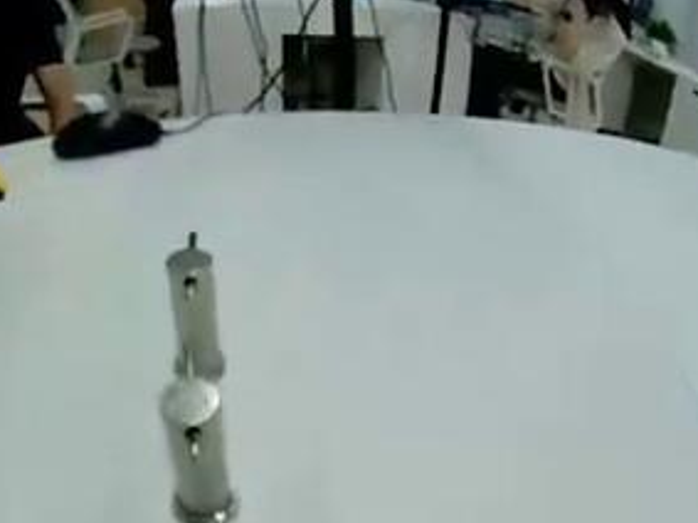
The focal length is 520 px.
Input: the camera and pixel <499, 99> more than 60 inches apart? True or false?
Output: true
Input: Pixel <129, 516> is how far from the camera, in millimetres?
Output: ~170 millimetres
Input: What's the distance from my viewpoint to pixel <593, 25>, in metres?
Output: ~1.850 metres
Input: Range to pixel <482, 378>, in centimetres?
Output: ~26.2 centimetres
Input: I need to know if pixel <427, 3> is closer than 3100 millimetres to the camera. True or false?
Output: true
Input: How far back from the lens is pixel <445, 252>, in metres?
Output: ~0.362 metres
